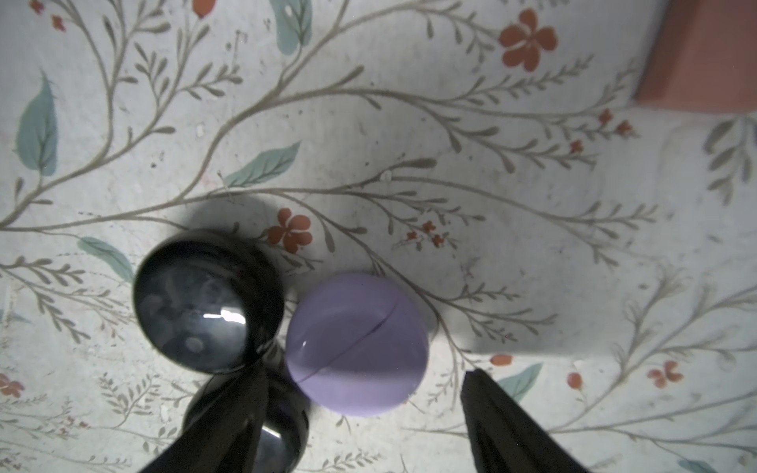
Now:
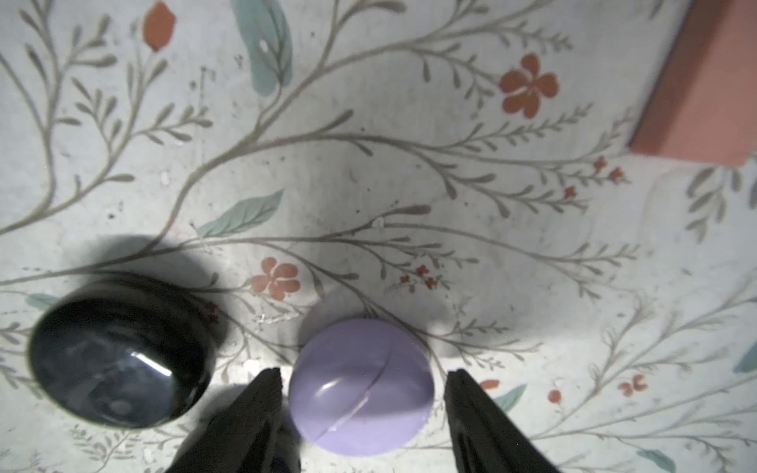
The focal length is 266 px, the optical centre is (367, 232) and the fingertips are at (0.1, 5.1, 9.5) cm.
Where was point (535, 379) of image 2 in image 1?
[551, 358]
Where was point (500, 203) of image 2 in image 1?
[505, 157]
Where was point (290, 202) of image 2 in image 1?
[306, 154]
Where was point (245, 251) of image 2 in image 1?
[264, 201]
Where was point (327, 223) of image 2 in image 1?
[339, 175]
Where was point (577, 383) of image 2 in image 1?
[600, 366]
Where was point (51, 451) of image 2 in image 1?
[81, 399]
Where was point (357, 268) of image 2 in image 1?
[365, 222]
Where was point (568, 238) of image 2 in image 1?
[578, 196]
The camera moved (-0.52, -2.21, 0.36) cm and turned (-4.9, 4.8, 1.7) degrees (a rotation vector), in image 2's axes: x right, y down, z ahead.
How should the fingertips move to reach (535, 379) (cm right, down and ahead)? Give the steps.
Same point in image 1: (551, 358)
Lens distortion: small
With the camera's turn undone = (551, 358) rotated by (4.9, -4.8, -1.7) degrees = (517, 321)
Disparity in y = 321 - 379 = -58 px
Pixels from centre = 321 - 232 = 89 px
Depth = (focal length * move down - pixels from centre * move ahead) / disparity = (266 * (-2.21) - 89 * 0.36) / (-58) = (-587.86 - 32.04) / (-58) = -619.9 / (-58) = 10.7 cm
Right of the camera ~ 6.8 cm
Down from the camera ~ 5.6 cm
From the fingertips = (right, down, depth) - fingertips = (6.8, 5.6, 10.7) - (0.1, 5.1, 9.5) = (6.7, 0.5, 1.2) cm
Is that point where the fingertips would close? no
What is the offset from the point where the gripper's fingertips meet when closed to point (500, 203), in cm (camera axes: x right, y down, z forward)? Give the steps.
Same point in image 1: (505, 157)
Lens distortion: small
With the camera's turn undone = (505, 157) rotated by (4.9, -4.8, -1.7) degrees = (479, 131)
Disparity in y = 131 - 203 = -72 px
Pixels from centre = 131 - 232 = -101 px
Depth = (focal length * move down - pixels from centre * move ahead) / disparity = (266 * (-2.21) - (-101) * 0.36) / (-72) = (-587.86 - (-36.36)) / (-72) = -551.5 / (-72) = 7.7 cm
Right of the camera = (x - centre x) * depth / focal length = (500 - 367) * 7.7 / 266 = 3.9 cm
Down from the camera = (y - centre y) * depth / focal length = (203 - 232) * 7.7 / 266 = -0.8 cm
From the fingertips = (right, down, depth) - fingertips = (3.9, -0.8, 7.7) - (0.1, 5.1, 9.5) = (3.8, -5.9, -1.8) cm
Is that point where the fingertips would close? no
